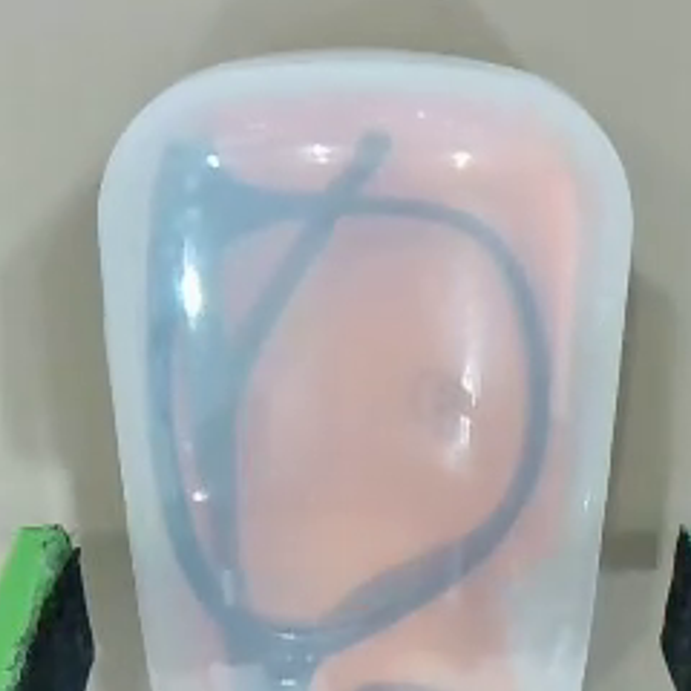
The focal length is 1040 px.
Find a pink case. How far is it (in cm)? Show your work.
Pixel: (367, 447)
Opposite edges: (126, 491), (606, 484)
Size in pixels = √((606 - 126)² + (491 - 484)²) = 480 px
Actual size ≈ 6.4 cm
Depth = focal length · actual size / size in pixels = 1040 · 6.4 / 480 = 13.9 cm
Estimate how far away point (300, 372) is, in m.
0.128
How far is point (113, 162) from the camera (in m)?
0.127
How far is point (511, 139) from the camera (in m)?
0.123
